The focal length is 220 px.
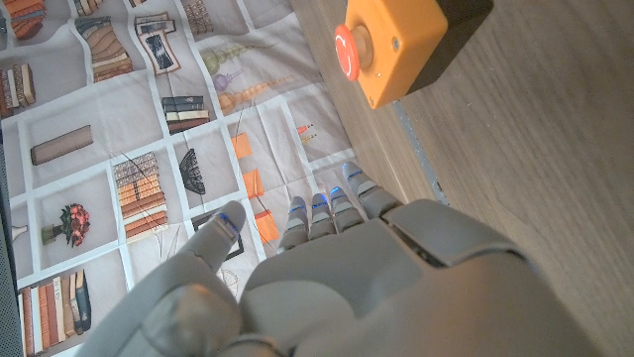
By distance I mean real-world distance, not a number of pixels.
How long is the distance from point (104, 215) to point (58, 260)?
12.8cm

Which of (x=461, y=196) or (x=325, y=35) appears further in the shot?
(x=325, y=35)

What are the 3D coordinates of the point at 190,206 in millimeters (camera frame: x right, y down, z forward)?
(-285, 50, 521)

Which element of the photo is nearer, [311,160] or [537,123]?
[537,123]

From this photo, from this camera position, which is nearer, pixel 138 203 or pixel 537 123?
pixel 537 123

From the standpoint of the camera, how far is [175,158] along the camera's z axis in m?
0.544

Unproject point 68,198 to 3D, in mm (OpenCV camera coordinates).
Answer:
(-587, 33, 536)

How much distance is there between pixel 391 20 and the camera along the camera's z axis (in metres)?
0.137

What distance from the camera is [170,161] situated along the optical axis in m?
0.543

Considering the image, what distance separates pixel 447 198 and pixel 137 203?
2.076 feet

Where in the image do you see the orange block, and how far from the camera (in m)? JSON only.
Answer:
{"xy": [397, 50], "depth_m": 0.141}

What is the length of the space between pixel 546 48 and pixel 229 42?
0.647 metres

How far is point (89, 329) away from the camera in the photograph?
477 millimetres

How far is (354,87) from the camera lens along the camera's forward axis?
0.396m

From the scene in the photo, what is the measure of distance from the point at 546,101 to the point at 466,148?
73mm

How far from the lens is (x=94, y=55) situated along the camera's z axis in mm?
620

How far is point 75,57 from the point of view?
0.623m

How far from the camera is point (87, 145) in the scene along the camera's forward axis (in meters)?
0.560
